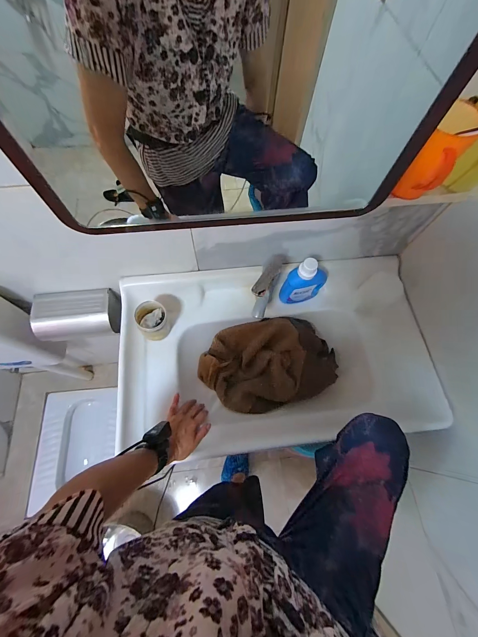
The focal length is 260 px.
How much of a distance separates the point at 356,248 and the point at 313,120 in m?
0.864

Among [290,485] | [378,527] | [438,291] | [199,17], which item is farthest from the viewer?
[290,485]

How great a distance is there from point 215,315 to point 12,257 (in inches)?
20.93

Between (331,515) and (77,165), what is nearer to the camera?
(331,515)

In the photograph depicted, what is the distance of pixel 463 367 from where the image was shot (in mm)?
620

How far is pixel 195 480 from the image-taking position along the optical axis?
4.244ft

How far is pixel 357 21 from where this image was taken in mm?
799

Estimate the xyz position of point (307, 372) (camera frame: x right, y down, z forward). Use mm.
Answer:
(194, 152, 731)

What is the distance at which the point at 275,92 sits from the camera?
170.6 centimetres

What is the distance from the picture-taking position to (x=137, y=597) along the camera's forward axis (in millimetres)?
187

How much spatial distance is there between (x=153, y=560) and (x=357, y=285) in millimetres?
767

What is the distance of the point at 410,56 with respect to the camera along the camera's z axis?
0.638 metres

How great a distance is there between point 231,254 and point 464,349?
0.613m

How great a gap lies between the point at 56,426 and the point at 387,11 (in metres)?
2.040

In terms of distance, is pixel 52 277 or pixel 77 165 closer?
pixel 52 277

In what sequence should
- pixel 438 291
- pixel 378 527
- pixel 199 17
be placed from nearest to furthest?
pixel 378 527
pixel 199 17
pixel 438 291

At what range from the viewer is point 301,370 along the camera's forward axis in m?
0.725

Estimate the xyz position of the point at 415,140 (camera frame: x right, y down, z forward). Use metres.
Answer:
(0.213, -0.215, 0.313)

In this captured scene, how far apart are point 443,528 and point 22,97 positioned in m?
2.964

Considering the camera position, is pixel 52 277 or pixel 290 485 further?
pixel 290 485

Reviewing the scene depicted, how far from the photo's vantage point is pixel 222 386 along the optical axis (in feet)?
2.457

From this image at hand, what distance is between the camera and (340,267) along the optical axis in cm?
78.9

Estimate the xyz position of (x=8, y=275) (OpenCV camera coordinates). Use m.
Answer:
(-0.608, -0.115, 0.683)
